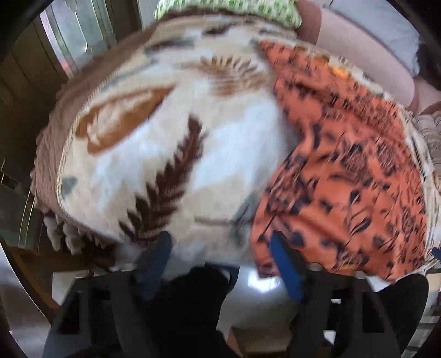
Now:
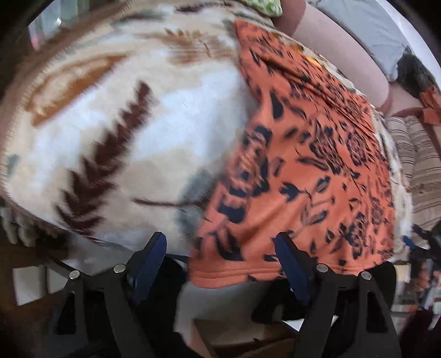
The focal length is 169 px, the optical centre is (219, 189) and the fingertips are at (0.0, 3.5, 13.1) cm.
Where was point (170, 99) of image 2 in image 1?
[218, 132]
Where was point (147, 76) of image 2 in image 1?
[194, 110]
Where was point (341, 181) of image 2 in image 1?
[372, 193]
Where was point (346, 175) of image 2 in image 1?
[376, 187]
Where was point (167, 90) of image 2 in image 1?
[215, 123]
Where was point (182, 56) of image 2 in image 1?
[221, 87]
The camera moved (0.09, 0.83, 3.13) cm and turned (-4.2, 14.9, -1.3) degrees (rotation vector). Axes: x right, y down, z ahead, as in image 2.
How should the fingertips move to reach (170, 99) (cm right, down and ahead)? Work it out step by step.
Match in image 1: (218, 132)
Lens distortion: too large to triangulate
Estimated depth ~ 13.8 cm
Right of the camera ~ -4.6 cm
Down from the camera ~ -8.5 cm
From the fingertips = (right, down, depth) - fingertips = (-4.6, -8.5, 13.8) - (0.0, 3.5, 13.1) = (-4.6, -12.0, 0.7) cm
If I closed now, would that point be between the fingertips? no
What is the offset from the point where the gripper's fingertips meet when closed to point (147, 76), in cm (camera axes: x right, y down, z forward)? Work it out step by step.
Match in image 1: (194, 110)
Lens distortion: too large to triangulate
Estimated depth ~ 13.9 cm
Right of the camera ~ -7.7 cm
Down from the camera ~ -12.0 cm
From the fingertips = (right, down, depth) - fingertips = (-7.7, -12.0, 13.9) - (0.0, 3.5, 13.1) = (-7.7, -15.5, 0.8) cm
If I closed now, would that point be between the fingertips? no
